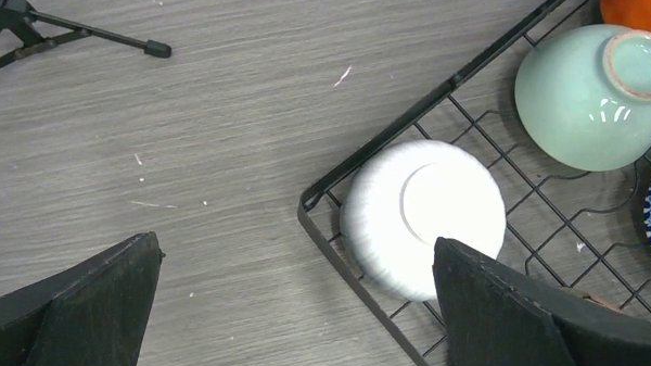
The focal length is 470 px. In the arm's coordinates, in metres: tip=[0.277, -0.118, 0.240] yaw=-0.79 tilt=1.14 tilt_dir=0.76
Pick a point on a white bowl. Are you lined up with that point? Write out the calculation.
White bowl: at (425, 192)
Where the gripper would land if it went straight down: (287, 287)
Gap right in the image ≈ 0.085 m
Gap up in the image ≈ 0.052 m
Image right, in the arm's axes = (cos(yaw), sin(yaw)) = (cos(-0.79), sin(-0.79)) = (0.704, -0.710)
Image up, in the arm's axes = (-sin(yaw), cos(yaw)) = (0.710, 0.704)
Move = gap right × image right + gap up × image up = 0.085 × (0.704, -0.710) + 0.052 × (0.710, 0.704) = (0.097, -0.024) m
Goal = tip + move = (0.277, -0.118) + (0.097, -0.024) = (0.374, -0.142) m
Length of the move = √(0.097² + (-0.024)²) = 0.100 m
Lined up (within 0.02 m)? 0.100 ≥ 0.02, so no
